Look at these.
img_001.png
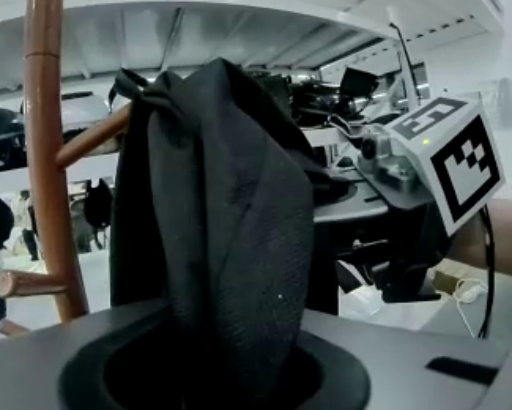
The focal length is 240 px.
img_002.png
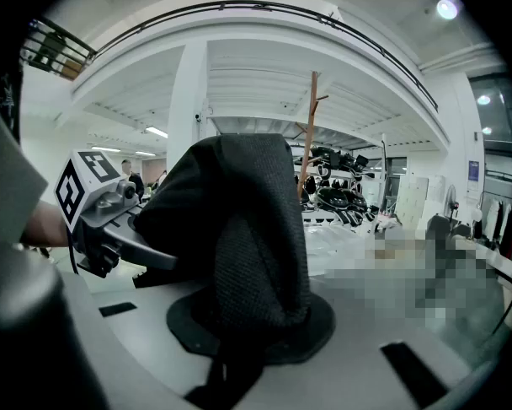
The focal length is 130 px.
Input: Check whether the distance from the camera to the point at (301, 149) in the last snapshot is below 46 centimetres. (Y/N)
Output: N
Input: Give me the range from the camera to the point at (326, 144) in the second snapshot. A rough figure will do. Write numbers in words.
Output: One hundred sixty centimetres
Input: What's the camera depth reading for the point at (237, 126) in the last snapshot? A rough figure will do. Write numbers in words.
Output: One hundred twenty-five centimetres
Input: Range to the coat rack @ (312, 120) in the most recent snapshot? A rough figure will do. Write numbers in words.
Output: Sixty-three centimetres
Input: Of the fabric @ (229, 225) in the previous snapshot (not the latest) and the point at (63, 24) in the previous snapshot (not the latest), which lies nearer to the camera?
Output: The fabric @ (229, 225) in the previous snapshot (not the latest)
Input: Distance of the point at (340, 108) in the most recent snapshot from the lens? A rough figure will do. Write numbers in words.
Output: One hundred ninety-six centimetres
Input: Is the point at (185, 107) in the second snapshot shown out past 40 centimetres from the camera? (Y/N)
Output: Y
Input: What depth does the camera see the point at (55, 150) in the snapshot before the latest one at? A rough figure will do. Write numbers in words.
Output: Fifteen centimetres
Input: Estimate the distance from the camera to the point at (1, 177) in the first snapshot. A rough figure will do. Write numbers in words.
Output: Thirty-four centimetres
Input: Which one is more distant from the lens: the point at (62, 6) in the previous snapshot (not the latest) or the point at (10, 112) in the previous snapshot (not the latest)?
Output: The point at (10, 112) in the previous snapshot (not the latest)
